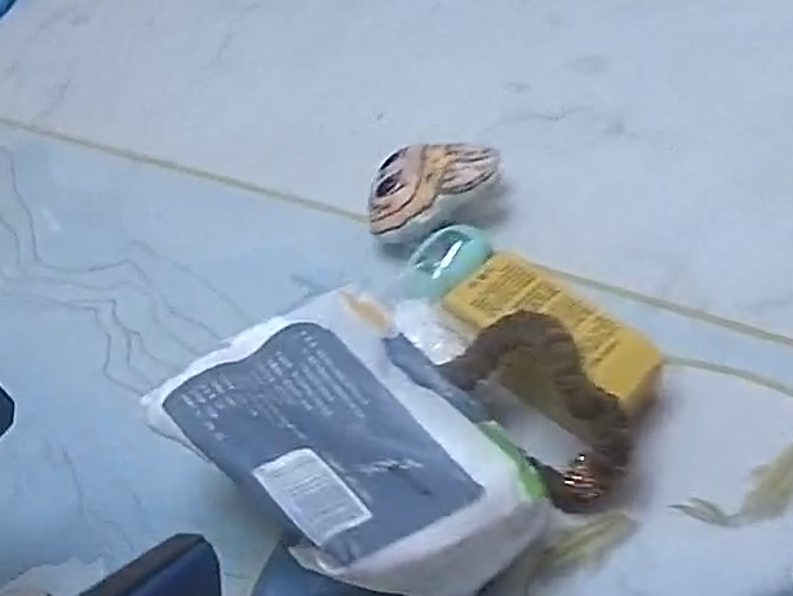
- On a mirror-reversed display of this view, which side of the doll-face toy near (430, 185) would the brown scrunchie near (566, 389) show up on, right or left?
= left
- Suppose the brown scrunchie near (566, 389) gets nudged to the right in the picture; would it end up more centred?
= no
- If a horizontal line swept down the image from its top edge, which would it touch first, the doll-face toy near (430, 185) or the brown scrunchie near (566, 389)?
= the doll-face toy
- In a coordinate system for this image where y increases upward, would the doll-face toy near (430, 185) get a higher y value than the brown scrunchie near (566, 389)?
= yes
